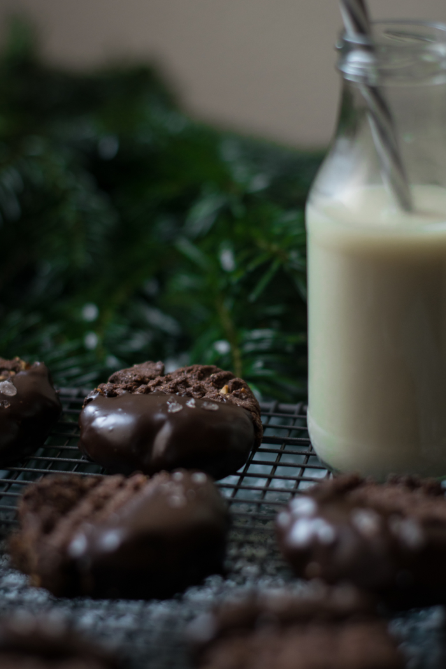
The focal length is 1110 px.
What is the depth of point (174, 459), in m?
0.36
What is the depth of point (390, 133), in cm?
35.6
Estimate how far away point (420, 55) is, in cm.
34.5
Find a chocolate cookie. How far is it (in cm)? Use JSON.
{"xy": [120, 534], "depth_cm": 31.1}
